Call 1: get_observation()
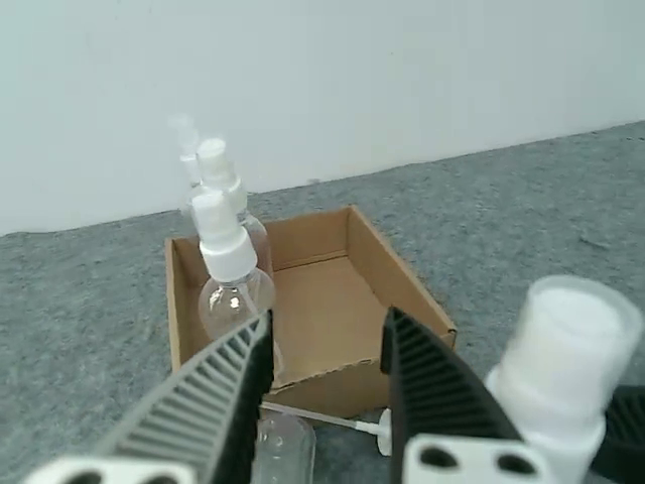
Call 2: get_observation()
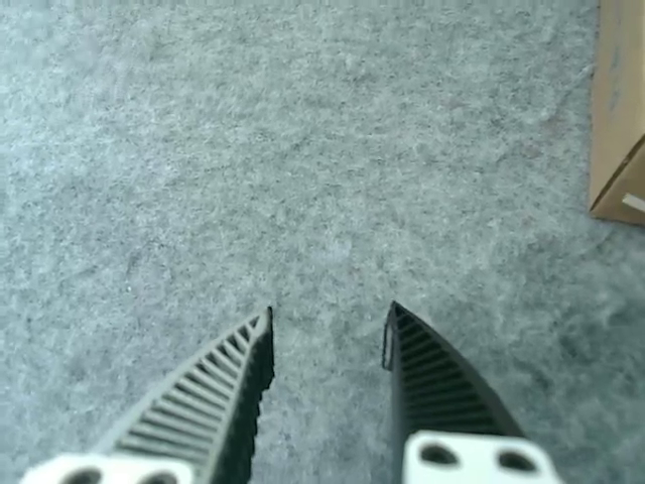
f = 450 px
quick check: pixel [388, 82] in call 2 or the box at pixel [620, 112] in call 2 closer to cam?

box at pixel [620, 112] in call 2

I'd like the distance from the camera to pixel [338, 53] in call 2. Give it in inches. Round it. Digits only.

10

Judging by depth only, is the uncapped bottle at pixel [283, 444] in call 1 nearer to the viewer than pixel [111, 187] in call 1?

yes

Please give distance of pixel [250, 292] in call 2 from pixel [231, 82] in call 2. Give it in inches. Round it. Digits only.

5

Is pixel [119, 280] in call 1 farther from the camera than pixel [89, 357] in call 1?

yes

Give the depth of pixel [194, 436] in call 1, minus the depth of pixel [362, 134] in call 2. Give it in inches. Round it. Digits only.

-6

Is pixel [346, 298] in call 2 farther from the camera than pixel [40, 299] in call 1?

no

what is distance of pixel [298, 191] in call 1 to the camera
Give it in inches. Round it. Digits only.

20

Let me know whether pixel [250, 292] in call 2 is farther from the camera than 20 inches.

no

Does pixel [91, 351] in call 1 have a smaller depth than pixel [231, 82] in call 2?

no

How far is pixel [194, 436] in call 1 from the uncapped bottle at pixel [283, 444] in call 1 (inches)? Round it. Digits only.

8

